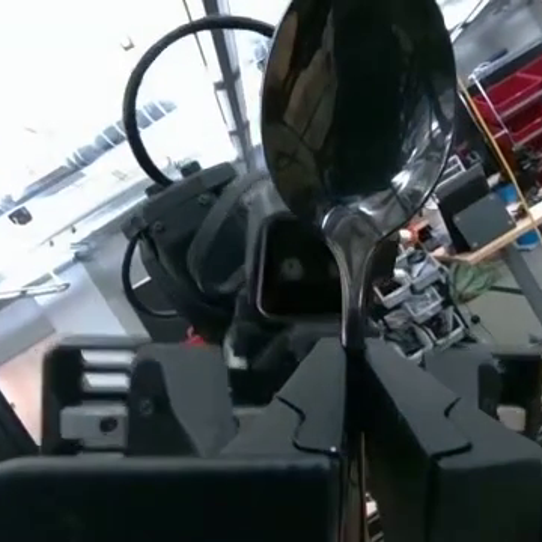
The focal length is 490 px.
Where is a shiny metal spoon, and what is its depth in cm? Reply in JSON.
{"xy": [362, 73], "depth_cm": 9.5}
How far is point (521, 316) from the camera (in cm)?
319.0
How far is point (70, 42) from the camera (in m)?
3.285
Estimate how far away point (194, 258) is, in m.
0.239
